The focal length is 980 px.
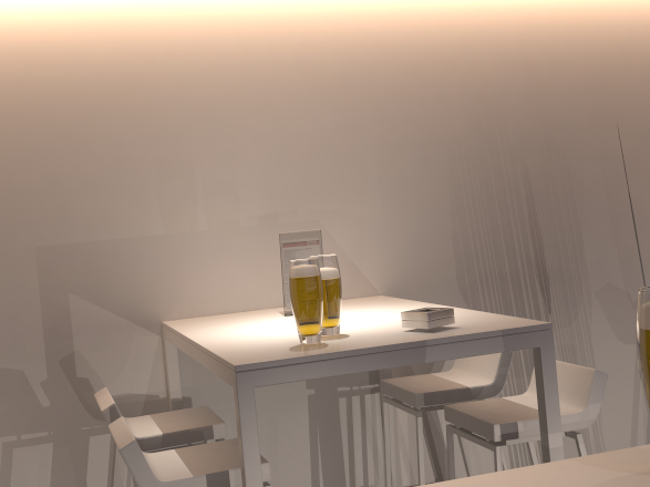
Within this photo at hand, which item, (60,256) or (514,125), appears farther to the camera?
(514,125)

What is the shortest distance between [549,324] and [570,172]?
1.89 meters

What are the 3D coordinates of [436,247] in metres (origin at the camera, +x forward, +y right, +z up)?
(4.54, 0.52, -0.02)

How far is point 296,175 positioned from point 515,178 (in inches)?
42.4

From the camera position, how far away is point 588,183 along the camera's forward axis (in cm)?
477

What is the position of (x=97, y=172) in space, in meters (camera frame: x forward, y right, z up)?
(4.08, -0.95, 0.30)

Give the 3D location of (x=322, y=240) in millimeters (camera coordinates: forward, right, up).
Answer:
(4375, -10, 13)

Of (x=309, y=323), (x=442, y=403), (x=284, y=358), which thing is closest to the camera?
(x=284, y=358)

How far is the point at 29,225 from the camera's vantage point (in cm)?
400

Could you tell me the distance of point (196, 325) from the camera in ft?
12.7

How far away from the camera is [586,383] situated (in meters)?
3.36

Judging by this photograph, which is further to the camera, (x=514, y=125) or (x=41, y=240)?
(x=514, y=125)

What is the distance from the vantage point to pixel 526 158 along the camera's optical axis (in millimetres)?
4671

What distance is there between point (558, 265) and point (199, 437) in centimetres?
203

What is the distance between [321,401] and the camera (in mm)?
4378

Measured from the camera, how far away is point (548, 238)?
4.71 m

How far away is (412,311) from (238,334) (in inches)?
26.5

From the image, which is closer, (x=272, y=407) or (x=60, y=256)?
(x=60, y=256)

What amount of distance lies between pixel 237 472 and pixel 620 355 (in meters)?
2.53

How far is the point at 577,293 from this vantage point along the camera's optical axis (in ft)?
15.6

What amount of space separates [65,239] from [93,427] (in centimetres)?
79

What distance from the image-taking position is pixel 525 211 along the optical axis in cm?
467

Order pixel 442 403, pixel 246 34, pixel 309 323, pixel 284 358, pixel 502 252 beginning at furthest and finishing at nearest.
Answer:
pixel 502 252, pixel 246 34, pixel 442 403, pixel 309 323, pixel 284 358
